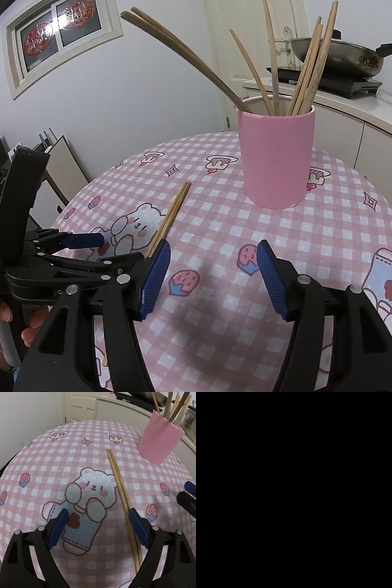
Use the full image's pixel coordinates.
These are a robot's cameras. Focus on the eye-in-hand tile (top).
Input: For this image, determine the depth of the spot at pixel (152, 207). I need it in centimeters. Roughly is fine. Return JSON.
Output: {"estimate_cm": 25}
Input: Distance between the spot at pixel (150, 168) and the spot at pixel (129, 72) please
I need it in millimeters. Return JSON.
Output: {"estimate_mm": 1308}
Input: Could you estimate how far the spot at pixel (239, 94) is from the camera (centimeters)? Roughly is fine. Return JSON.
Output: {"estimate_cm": 129}
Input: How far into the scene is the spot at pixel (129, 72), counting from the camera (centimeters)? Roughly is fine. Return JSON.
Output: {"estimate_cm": 116}
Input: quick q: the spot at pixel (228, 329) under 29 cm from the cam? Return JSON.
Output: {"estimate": true}
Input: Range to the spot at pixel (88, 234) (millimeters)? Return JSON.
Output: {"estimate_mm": 206}
